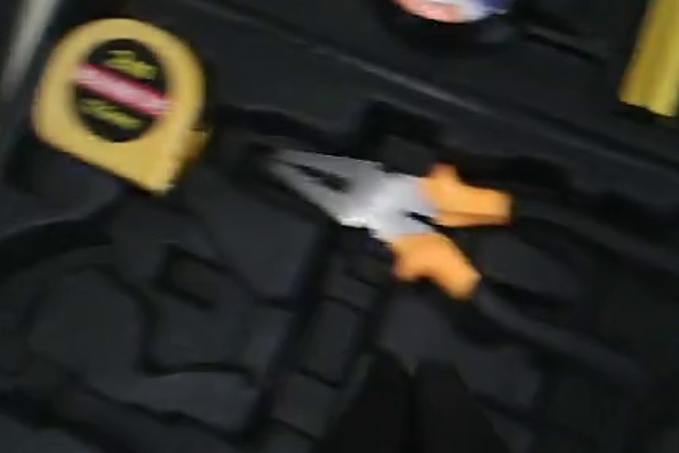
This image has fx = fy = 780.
Q: Does the tape measure at [119, 102] measure less than 100 mm from side to side?
A: yes
Q: distance from camera to the tape measure at [119, 102]? Give it in mm. Tell me briefly.
A: Roughly 287 mm.
